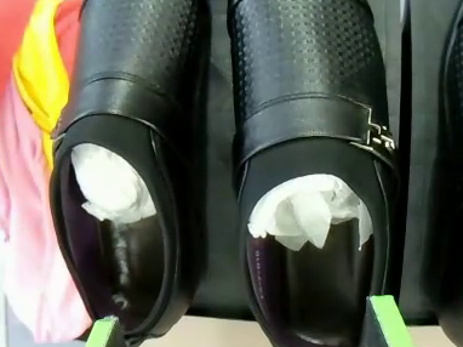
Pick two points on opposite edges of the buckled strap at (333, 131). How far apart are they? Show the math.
Actual size ≈ 7.0 cm
Endpoints: (239, 131), (389, 132)
Apparent size = √((389 - 239)² + (132 - 131)²) = 150 px
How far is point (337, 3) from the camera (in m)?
0.203
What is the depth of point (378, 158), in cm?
18.5
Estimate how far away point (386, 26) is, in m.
0.250
